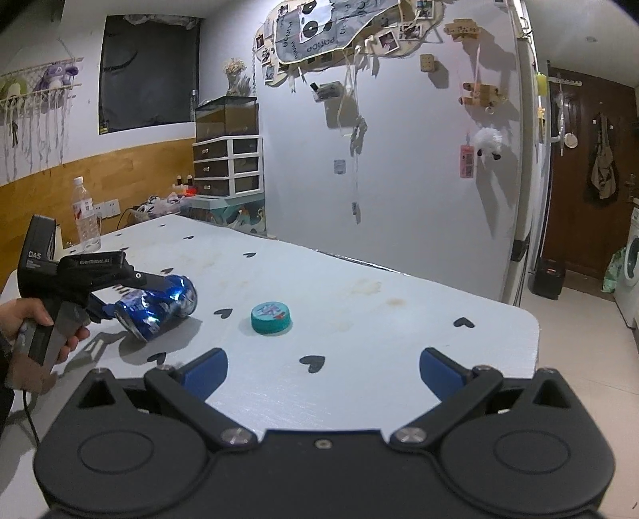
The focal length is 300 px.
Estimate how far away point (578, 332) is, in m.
1.42
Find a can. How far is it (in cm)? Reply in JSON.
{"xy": [159, 305], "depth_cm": 30.9}
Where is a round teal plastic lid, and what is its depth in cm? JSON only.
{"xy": [271, 317], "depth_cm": 34.6}
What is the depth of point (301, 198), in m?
1.31
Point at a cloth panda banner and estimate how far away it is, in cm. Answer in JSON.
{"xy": [331, 28], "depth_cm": 86.4}
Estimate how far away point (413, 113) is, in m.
0.85
